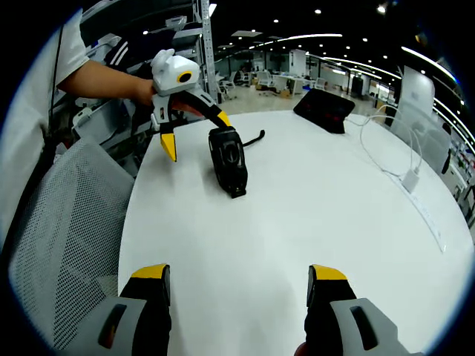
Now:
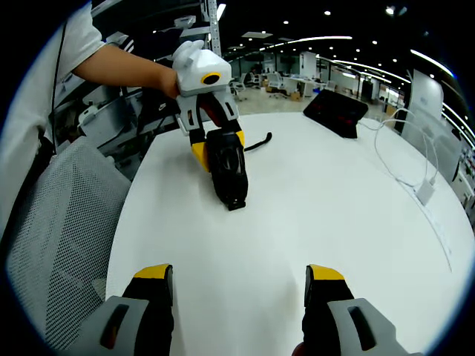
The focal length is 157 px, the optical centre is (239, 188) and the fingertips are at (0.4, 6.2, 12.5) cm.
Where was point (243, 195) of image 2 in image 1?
[244, 185]
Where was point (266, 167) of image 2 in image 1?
[262, 162]
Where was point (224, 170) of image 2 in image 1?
[227, 163]
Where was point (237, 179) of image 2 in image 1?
[238, 171]
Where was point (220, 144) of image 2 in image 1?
[222, 141]
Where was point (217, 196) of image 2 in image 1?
[220, 186]
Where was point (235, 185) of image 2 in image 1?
[237, 176]
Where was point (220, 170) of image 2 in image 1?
[224, 163]
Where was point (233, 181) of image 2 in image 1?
[235, 172]
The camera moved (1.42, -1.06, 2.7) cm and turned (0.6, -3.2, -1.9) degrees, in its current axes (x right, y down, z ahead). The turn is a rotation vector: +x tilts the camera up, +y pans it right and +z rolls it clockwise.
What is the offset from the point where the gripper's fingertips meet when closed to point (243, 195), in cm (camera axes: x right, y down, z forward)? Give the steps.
In image 1: (244, 185)
Lens distortion: too large to triangulate
Estimated depth ~ 20.5 cm
Right of the camera = (x - centre x) * depth / focal length = (243 - 239) * 20.5 / 157 = 0.5 cm
Down from the camera = (y - centre y) * depth / focal length = (195 - 188) * 20.5 / 157 = 0.9 cm
From the fingertips = (right, down, depth) - fingertips = (0.5, 0.9, 20.5) - (0.4, 6.2, 12.5) = (0.1, -5.3, 8.0) cm
Would the fingertips close on that exact spot? no
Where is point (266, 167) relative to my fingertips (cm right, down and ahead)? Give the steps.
In image 1: (262, 162)
Lens distortion: small
With the camera's turn undone = (262, 162) rotated by (-0.6, 3.2, 1.9) degrees = (272, 164)
Parallax in x = 272 - 266 = 6 px, too small to triangulate
Estimated depth ~ 27.3 cm
Right of the camera = (x - centre x) * depth / focal length = (266 - 239) * 27.3 / 157 = 4.7 cm
Down from the camera = (y - centre y) * depth / focal length = (167 - 188) * 27.3 / 157 = -3.7 cm
From the fingertips = (right, down, depth) - fingertips = (4.7, -3.7, 27.3) - (0.4, 6.2, 12.5) = (4.3, -9.9, 14.8) cm
Would the fingertips close on that exact spot? no
